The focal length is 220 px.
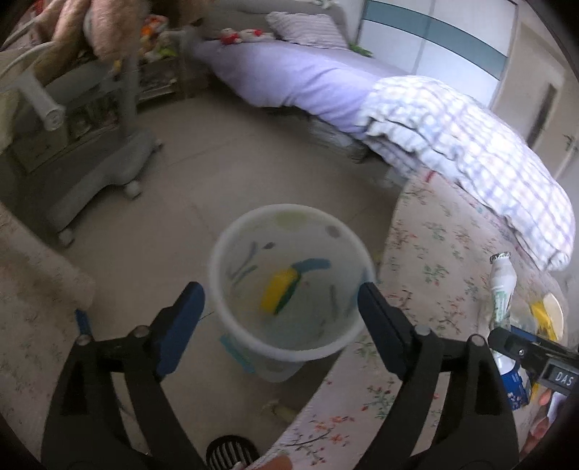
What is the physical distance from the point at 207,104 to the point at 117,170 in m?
0.797

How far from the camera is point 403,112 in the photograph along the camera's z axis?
40.0cm

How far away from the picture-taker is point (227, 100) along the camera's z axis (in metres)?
1.210

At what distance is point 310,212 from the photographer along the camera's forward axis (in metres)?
0.282

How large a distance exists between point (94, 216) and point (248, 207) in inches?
22.04

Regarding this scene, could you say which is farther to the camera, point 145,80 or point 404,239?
point 145,80

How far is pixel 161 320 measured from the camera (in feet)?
0.247

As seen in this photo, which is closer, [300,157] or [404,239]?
[404,239]

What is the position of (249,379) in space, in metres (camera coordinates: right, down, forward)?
(-0.067, 0.324, 0.393)

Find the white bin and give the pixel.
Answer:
(289, 347)

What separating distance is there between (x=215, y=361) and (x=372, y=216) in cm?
65.9

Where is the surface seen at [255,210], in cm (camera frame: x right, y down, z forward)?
(-3.1, -2.0, 26.8)

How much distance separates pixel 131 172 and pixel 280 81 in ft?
2.101

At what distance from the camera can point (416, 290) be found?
0.219 metres

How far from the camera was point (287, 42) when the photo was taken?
108.4 centimetres

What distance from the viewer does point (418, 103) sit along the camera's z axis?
0.370 meters

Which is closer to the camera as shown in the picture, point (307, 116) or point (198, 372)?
point (198, 372)

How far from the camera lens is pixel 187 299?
0.092 m
